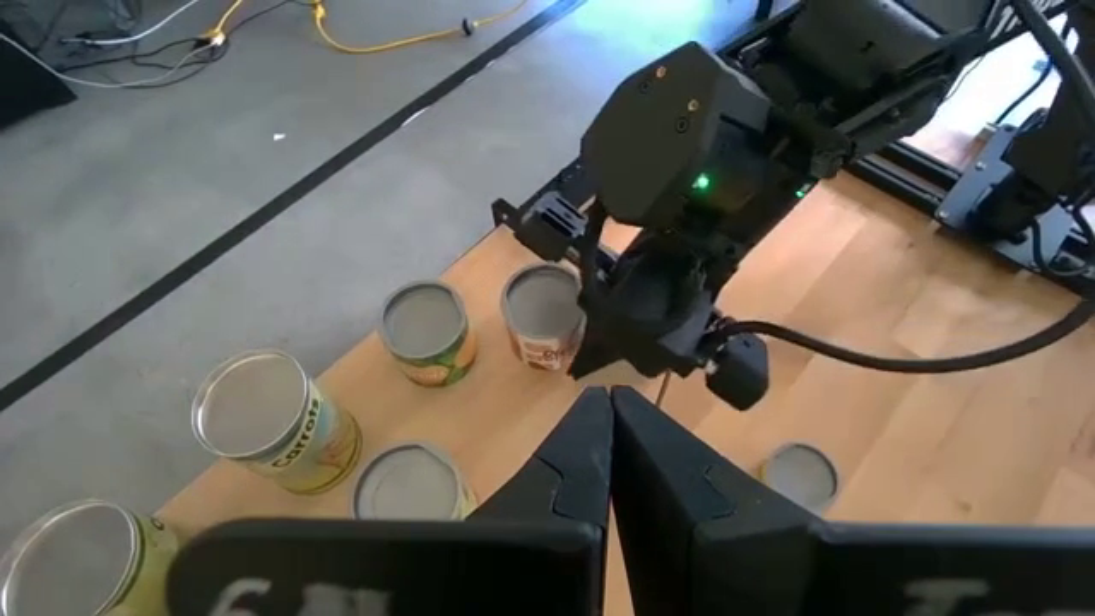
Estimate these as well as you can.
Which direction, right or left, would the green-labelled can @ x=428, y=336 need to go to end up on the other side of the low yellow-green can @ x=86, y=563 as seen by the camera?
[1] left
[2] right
[1]

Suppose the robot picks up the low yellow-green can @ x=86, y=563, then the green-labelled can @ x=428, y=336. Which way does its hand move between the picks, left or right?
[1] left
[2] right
[2]

